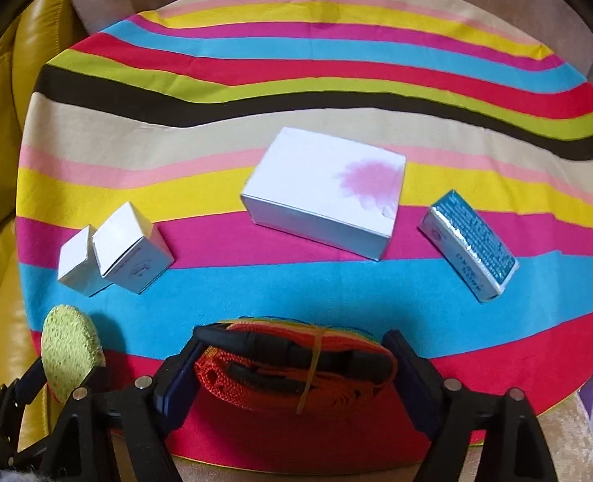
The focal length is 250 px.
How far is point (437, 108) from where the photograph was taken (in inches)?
9.21

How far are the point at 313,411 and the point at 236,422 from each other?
0.214ft

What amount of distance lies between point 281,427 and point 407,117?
287 mm

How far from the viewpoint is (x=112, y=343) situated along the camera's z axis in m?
0.138

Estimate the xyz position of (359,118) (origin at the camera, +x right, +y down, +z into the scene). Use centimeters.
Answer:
(6.1, -12.3, 22.2)

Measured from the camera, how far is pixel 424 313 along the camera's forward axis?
0.133 metres

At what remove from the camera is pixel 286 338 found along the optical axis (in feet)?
0.266

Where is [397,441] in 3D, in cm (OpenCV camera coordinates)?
(5.8, 11.0, 9.8)

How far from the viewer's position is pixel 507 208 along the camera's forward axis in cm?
16.2

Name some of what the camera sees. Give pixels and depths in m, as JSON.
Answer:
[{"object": "bundled orange strap", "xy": [298, 373], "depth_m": 0.077}, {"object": "small blue-topped box", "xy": [470, 245], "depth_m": 0.122}]

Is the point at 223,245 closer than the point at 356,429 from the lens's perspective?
No

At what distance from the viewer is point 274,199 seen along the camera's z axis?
0.453 feet

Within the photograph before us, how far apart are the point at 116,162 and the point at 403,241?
0.274 m

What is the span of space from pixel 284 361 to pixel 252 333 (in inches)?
0.60

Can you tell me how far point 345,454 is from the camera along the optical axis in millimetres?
98

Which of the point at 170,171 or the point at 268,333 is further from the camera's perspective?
the point at 170,171

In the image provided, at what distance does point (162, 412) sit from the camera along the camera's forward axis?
56 mm

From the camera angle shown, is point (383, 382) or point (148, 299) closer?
point (383, 382)
